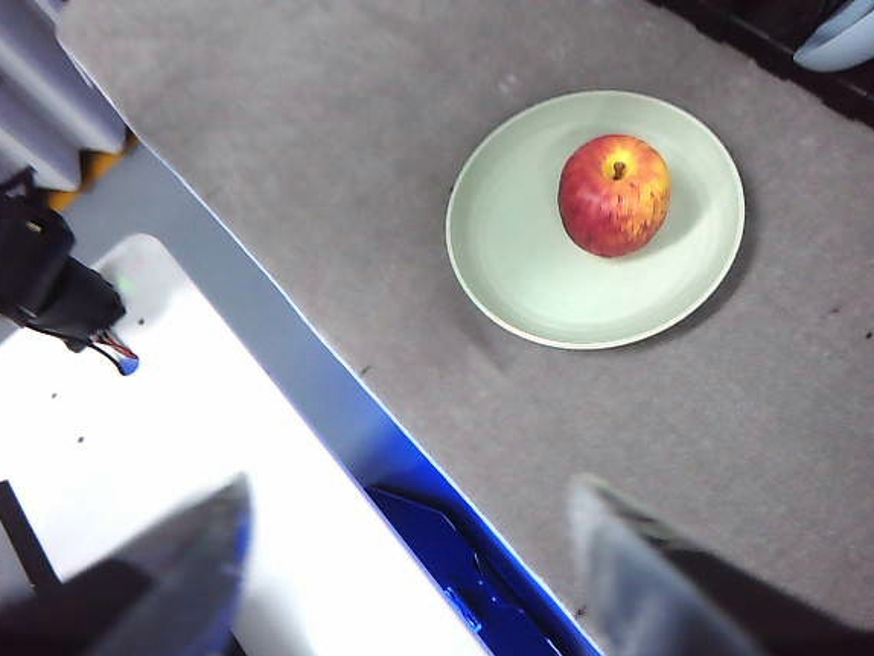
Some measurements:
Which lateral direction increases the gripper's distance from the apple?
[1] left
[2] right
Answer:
[1]
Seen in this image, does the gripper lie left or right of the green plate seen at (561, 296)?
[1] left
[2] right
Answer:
[1]
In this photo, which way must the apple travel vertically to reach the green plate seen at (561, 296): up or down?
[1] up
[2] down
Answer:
[2]
